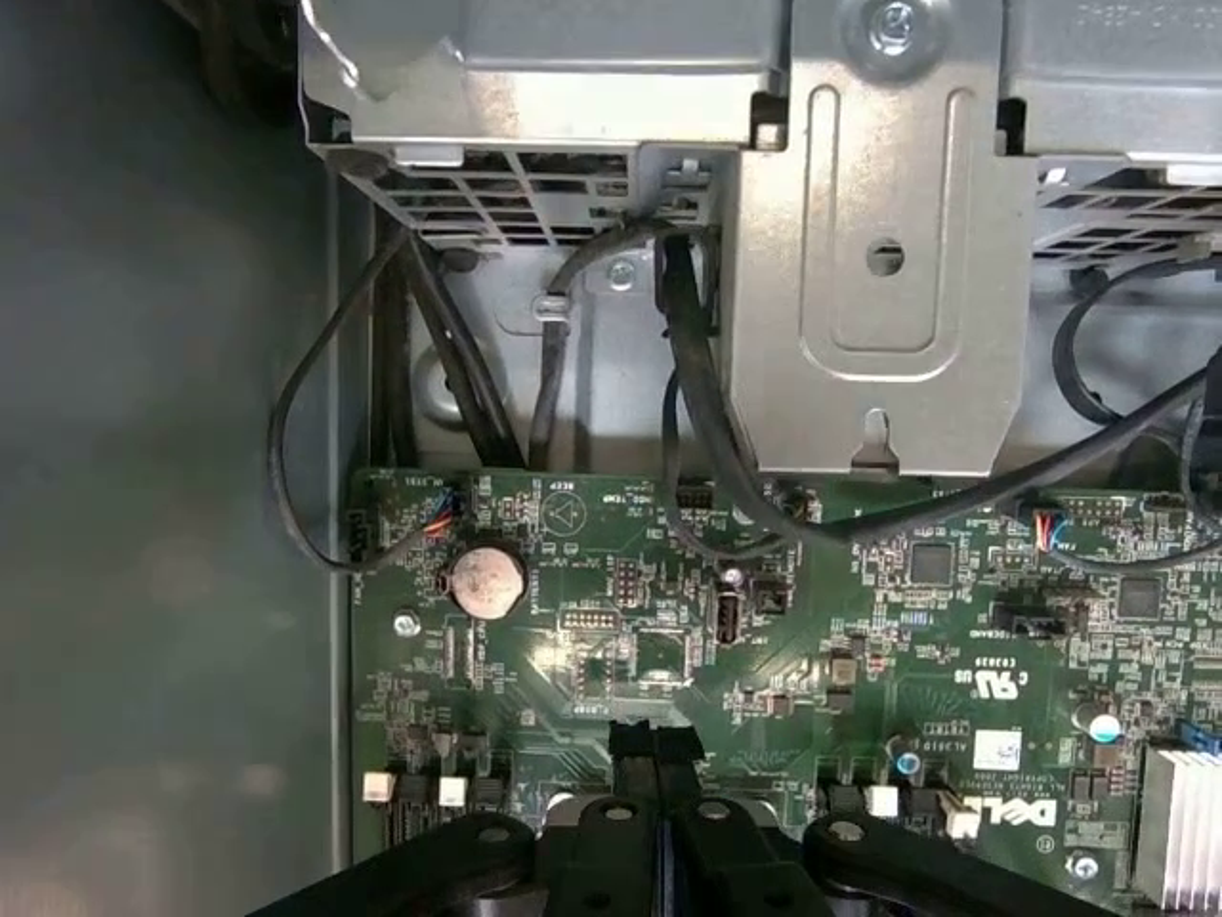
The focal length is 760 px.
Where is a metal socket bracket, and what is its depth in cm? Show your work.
Position in the image: (881, 234)
Opposite edges: (727, 232), (1029, 239)
Size in the image = √((1029 − 727)² + (239 − 232)²) = 302 px
Actual size ≈ 5.0 cm
Depth = focal length × actual size ÷ size in the image = 760 × 5.0 ÷ 302 = 12.6 cm
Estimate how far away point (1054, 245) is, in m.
0.193
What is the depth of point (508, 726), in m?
0.220
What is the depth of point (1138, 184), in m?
0.141
